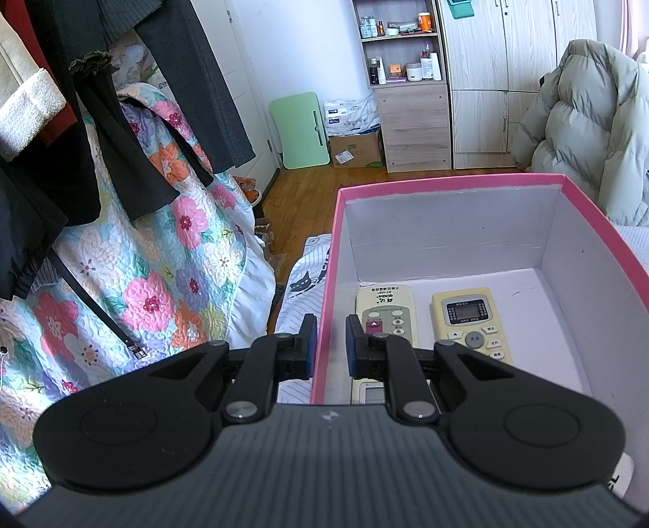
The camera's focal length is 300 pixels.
- How far into the scene is the pink box at (446, 184), counting from the camera?
- 22.2 centimeters
- What is the distance between the yellowish remote at (470, 323) and the pink box at (446, 184), measured point to point?
- 11.5 centimeters
- Find the distance between pixel (235, 189) and the camera.
- 107.7 centimeters
- Is pixel (238, 281) or the yellowish remote at (470, 323) the nearer one?
- the yellowish remote at (470, 323)
- Relative to the camera, is pixel (354, 165) farther off than the white remote at (387, 311)? Answer yes or no.
- yes
- Work out how far pixel (456, 360) is from the camera's viewpoint.
- 7.4 centimeters
